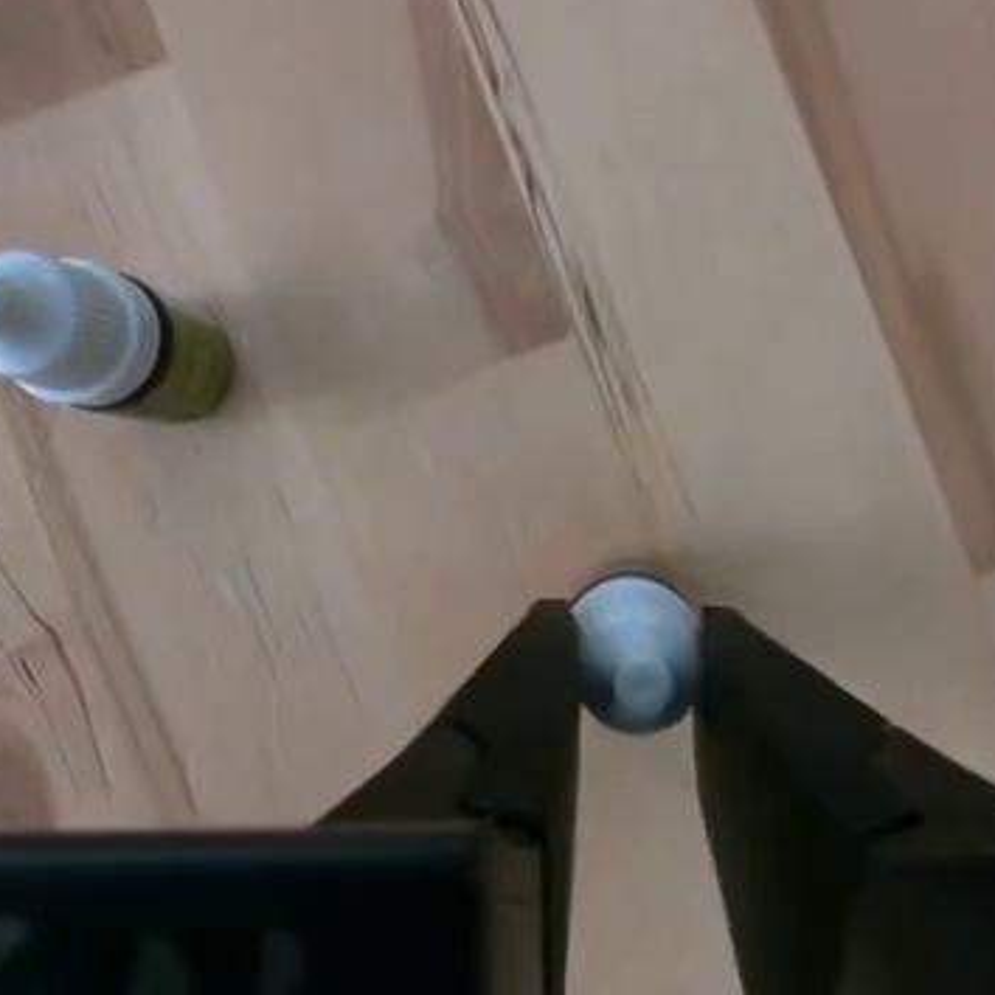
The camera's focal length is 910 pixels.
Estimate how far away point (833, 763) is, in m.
0.069
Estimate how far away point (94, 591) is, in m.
0.141
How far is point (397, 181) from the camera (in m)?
0.140
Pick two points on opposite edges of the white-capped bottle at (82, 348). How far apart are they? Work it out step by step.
True span ≈ 1.8 cm
Endpoints: (72, 406), (98, 262)
Apparent span = √((98 - 72)² + (406 - 262)²) = 146 px
